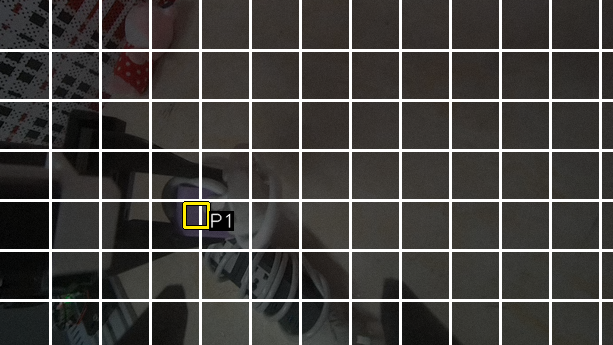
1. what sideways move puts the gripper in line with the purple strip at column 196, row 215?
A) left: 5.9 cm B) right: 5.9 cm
A
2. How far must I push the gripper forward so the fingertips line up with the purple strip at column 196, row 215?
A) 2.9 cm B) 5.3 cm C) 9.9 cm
C
